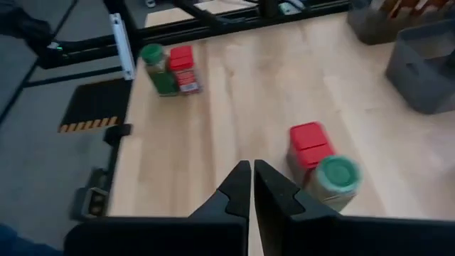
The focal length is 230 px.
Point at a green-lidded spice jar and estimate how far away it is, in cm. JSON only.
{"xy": [153, 56], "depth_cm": 42.6}
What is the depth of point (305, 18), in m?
0.593
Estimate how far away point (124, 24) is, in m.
0.550
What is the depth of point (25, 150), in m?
1.627
